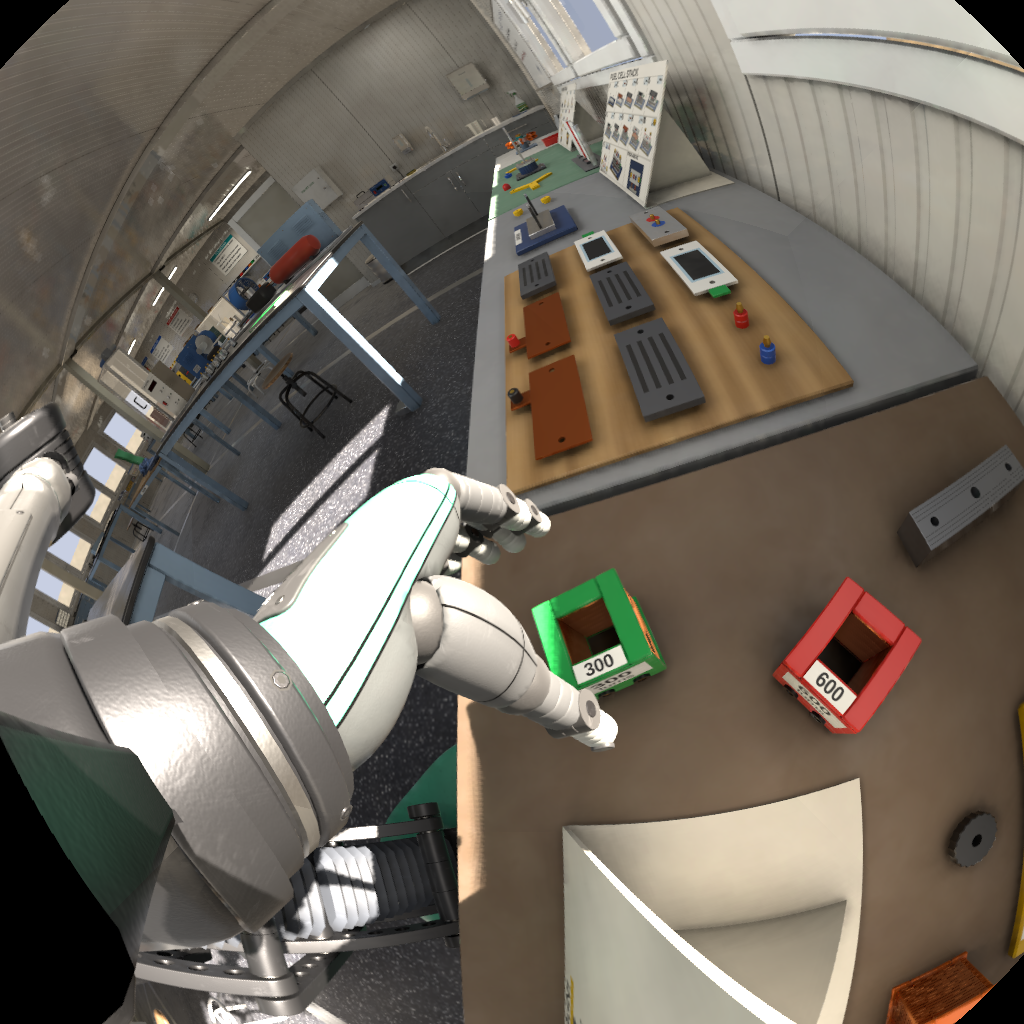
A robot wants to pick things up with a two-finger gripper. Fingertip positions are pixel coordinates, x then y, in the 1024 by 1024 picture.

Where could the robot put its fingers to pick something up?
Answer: [[787, 626], [882, 711]]

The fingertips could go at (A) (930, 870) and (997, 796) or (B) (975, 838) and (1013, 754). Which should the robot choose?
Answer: A

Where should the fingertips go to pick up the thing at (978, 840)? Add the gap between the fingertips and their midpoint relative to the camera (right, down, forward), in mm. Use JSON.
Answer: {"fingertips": [[944, 877], [988, 795]], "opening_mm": 57, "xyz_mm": [273, 195, 67]}

